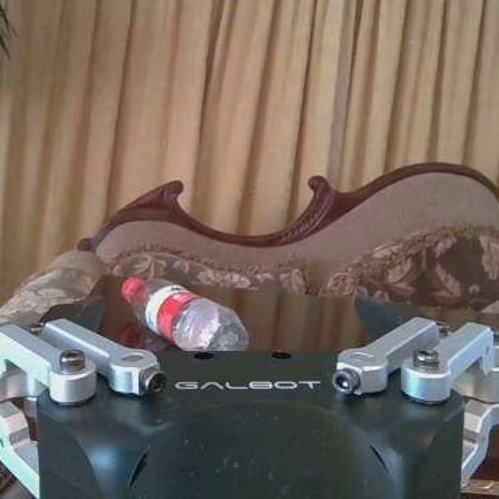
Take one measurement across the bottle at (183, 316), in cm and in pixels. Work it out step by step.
Real span ≈ 5.7 cm
Endpoints: (172, 341), (194, 295)
Span in pixels = √((194 - 172)² + (341 - 295)²) = 51 px
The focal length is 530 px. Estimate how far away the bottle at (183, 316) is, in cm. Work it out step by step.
Depth = focal length × real span / span in pixels = 530 × 5.7 / 51 = 59.2 cm
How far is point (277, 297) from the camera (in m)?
0.858
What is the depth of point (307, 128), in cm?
257.3
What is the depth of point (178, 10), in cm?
252.8
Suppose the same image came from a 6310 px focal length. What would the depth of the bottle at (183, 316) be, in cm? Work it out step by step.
Depth = focal length × real span / span in pixels = 6310 × 5.7 / 51 = 705.2 cm
